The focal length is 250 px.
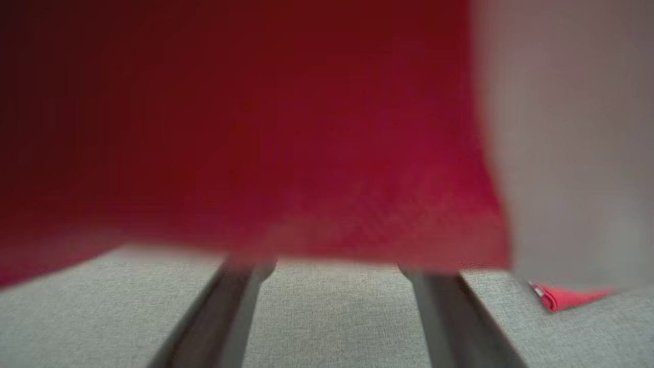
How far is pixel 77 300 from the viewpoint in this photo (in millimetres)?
251

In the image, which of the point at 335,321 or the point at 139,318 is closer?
the point at 335,321

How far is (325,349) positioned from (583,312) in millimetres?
201

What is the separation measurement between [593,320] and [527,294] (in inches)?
1.80

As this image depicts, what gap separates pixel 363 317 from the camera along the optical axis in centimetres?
20.3

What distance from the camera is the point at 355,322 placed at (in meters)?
0.20

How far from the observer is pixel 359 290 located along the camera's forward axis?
221mm

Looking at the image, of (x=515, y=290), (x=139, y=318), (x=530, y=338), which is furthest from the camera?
(x=139, y=318)

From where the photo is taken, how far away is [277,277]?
241 millimetres

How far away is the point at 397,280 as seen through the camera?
0.735ft

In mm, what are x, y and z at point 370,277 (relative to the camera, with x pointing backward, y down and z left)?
(-230, 86, -41)

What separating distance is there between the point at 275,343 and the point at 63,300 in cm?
24.4

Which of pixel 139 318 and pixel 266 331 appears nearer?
pixel 266 331

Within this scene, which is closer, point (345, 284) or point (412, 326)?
point (412, 326)

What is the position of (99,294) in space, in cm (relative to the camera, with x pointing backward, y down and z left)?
(-25.3, 11.6, 23.6)

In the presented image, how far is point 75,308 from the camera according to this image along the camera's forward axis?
0.24 meters

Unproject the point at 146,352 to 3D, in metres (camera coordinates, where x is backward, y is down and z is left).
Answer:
(-0.202, 0.140, 0.148)

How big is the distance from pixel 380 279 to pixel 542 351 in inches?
4.84

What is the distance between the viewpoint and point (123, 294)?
24.8 centimetres

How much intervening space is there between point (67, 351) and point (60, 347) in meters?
0.01

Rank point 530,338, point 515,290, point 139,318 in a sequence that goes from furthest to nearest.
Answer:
point 139,318, point 515,290, point 530,338

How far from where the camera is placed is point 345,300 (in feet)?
0.71

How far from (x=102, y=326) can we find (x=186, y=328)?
260 millimetres
